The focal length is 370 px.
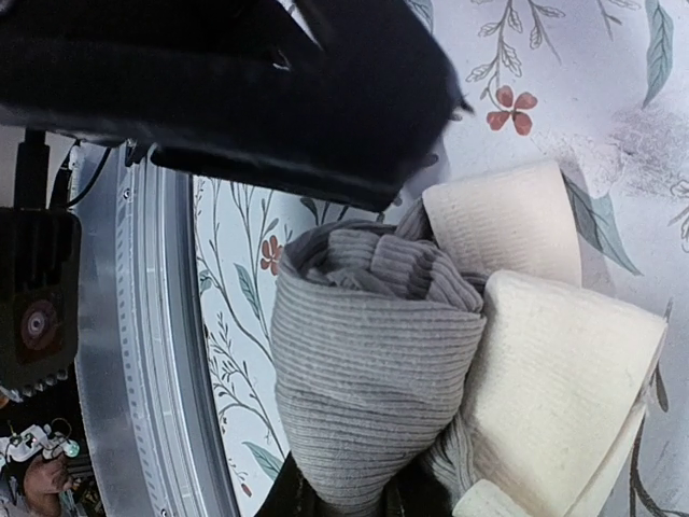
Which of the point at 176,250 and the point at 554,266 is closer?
the point at 554,266

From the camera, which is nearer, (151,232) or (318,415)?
(318,415)

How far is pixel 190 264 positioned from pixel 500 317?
183 millimetres

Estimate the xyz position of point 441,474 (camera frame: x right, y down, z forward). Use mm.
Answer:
(20, 45, 65)

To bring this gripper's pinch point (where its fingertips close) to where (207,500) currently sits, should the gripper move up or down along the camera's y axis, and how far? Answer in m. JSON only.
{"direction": "down", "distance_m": 0.103}

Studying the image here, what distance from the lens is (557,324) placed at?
62 millimetres

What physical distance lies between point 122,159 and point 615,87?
397 millimetres

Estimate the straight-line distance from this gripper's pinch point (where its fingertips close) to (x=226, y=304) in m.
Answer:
0.099

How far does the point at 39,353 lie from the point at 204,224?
0.391 feet

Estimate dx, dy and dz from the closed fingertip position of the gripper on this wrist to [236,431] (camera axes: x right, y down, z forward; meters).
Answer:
(-0.055, 0.034, 0.067)

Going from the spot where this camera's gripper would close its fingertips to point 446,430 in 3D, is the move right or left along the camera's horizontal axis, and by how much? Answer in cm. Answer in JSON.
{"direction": "right", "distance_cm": 2.0}

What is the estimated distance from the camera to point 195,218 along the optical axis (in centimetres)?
19.5

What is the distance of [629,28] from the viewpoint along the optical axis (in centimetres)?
6.3

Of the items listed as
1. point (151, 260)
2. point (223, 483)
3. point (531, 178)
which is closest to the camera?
point (531, 178)

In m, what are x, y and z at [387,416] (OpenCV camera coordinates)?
(0.008, 0.030, 0.064)

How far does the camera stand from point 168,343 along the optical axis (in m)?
0.214

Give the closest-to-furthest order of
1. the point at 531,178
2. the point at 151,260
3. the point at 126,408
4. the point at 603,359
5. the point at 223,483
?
the point at 603,359 < the point at 531,178 < the point at 223,483 < the point at 151,260 < the point at 126,408

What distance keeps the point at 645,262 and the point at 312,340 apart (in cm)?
7.5

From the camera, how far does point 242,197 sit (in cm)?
16.4

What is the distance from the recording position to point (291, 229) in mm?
139

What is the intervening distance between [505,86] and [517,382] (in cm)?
7.6

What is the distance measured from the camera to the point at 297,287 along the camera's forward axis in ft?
0.220

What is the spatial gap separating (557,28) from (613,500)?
0.410 feet

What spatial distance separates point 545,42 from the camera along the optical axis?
3.11 inches

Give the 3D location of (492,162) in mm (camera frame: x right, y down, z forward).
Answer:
(39, -25, 90)

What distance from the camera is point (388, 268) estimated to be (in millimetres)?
74
